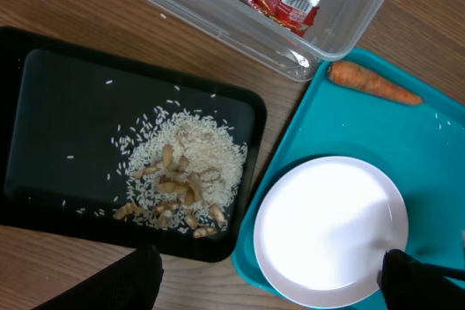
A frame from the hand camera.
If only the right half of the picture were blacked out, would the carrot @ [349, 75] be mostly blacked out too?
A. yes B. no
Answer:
A
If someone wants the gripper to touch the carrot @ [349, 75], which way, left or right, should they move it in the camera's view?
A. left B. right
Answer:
B
